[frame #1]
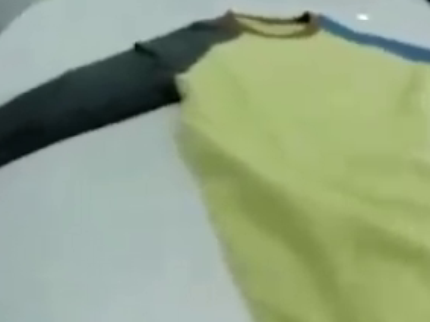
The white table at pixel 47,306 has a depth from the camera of one hundred thirty-six millimetres.
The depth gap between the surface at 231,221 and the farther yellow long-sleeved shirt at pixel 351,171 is twenty-eight millimetres.
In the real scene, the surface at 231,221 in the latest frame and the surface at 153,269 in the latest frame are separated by forty-eight millimetres, point to point.
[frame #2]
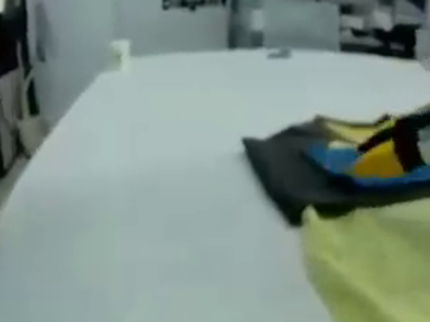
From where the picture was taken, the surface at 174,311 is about two hundred eight millimetres away.
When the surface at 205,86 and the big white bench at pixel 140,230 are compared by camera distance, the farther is the surface at 205,86.
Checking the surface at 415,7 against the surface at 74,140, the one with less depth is the surface at 74,140.
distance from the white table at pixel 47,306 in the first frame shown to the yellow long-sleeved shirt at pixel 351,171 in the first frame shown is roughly one hundred ninety-seven millimetres
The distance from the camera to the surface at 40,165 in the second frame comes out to four hundred twenty-nine millimetres.
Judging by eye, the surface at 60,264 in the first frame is one hundred fifty-five millimetres from the camera.
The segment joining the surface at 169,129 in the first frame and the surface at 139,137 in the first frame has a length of twenty-three millimetres.
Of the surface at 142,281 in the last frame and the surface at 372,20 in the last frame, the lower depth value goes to the surface at 142,281 in the last frame.
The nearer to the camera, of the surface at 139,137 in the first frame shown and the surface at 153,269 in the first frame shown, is the surface at 153,269 in the first frame shown.
